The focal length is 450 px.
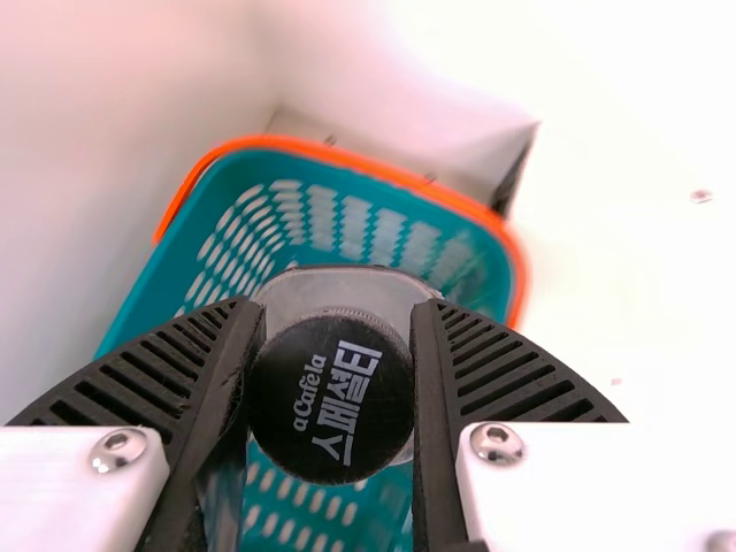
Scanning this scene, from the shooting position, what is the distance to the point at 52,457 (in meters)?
0.063

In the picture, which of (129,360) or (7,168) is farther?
(7,168)

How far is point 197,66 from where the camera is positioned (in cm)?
43.0

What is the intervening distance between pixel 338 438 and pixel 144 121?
386 millimetres

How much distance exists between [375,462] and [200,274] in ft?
1.044

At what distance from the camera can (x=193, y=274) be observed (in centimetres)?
37.3

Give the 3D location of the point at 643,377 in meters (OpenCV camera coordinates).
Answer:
(0.234, 0.093, 0.378)

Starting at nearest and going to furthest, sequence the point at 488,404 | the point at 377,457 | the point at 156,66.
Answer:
the point at 488,404 → the point at 377,457 → the point at 156,66

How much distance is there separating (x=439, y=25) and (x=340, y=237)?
221 mm

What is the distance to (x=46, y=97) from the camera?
0.993ft

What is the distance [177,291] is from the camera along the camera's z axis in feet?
1.169

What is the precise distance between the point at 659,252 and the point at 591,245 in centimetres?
6.5

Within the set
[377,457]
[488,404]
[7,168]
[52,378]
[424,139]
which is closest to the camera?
[488,404]

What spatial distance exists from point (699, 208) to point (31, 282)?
594 millimetres

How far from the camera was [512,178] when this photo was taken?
475 mm

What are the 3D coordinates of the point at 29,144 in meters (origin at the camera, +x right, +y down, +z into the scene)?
(-0.232, -0.085, 0.304)

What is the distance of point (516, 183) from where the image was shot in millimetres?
436

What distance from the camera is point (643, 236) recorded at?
41.6cm

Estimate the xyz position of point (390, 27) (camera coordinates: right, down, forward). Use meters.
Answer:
(0.020, -0.220, 0.405)

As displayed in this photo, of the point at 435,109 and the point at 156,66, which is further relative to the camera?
the point at 435,109

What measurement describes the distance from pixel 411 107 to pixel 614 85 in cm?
19.9

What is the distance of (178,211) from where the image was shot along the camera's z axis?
0.335 m

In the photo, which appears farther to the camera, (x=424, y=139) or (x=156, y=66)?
(x=424, y=139)
